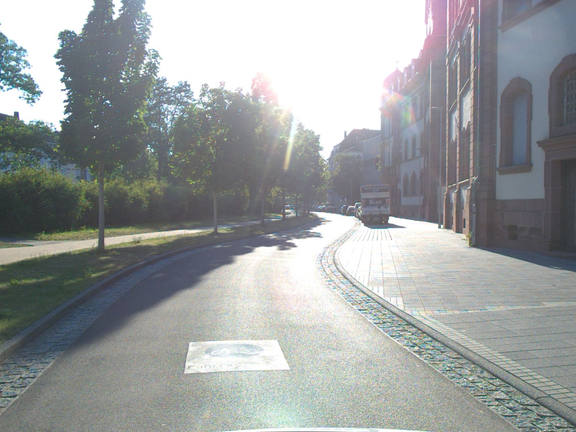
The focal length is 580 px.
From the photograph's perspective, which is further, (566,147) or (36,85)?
(36,85)

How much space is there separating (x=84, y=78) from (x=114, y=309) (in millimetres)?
9491

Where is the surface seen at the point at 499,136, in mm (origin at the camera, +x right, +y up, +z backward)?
(6848, 2447, -18648)

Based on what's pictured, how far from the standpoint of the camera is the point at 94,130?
1560 centimetres

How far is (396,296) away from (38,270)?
7.51 m

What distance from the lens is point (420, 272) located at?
41.1 ft

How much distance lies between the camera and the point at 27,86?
54.0 m

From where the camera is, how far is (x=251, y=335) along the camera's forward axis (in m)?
6.81

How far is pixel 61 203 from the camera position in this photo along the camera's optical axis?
25026mm

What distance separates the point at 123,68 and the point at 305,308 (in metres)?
10.5

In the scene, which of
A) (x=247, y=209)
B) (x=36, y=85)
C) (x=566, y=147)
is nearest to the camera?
(x=566, y=147)

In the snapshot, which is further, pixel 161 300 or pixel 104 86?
pixel 104 86

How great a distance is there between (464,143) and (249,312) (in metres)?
23.5

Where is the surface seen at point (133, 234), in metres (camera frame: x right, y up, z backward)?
(-6.76, -0.77, -25.54)

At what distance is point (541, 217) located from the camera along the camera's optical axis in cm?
1636

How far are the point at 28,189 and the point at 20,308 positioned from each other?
54.2 ft

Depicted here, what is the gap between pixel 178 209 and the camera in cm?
3920

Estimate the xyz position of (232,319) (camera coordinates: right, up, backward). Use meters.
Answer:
(-0.73, -1.30, -7.70)

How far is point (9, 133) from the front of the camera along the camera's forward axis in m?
57.4

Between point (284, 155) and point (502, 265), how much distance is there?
2409 centimetres

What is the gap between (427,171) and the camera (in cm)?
5850

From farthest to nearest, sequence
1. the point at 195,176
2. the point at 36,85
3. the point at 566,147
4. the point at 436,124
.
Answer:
the point at 36,85, the point at 436,124, the point at 195,176, the point at 566,147

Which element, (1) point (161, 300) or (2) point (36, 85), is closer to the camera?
(1) point (161, 300)
